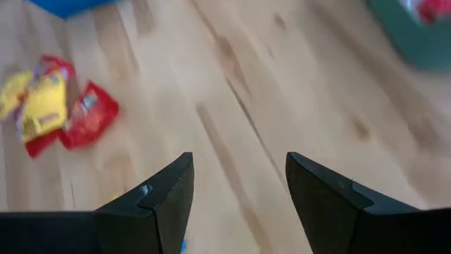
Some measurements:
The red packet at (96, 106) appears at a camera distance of 267 mm.
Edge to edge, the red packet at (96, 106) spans 46 mm.
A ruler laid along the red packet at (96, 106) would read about 74 mm.
